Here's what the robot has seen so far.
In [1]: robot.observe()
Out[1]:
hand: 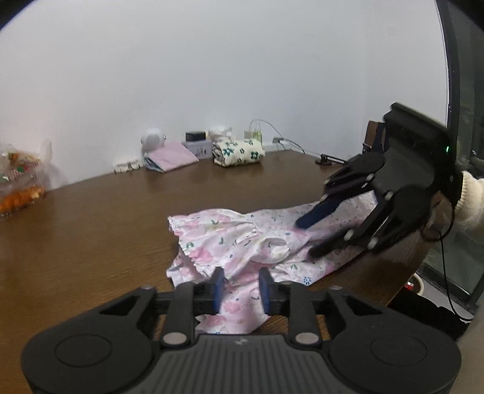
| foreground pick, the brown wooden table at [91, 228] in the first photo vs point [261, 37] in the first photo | The brown wooden table at [91, 228] in the first photo. |
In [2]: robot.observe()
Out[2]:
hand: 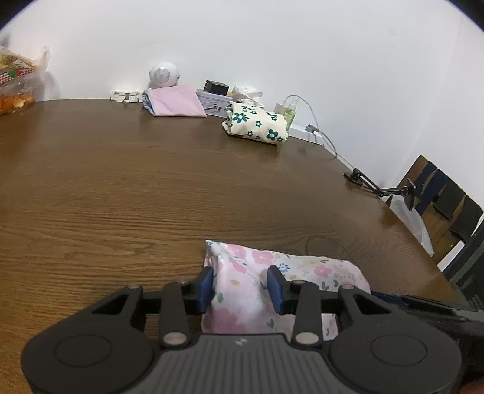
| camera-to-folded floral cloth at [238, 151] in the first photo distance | 25.6 inches. |
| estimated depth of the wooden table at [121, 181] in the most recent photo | 9.8 inches. |
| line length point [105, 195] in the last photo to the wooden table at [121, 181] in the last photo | 1.4 inches. |
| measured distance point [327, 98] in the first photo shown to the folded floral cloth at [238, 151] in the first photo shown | 29.8 inches. |
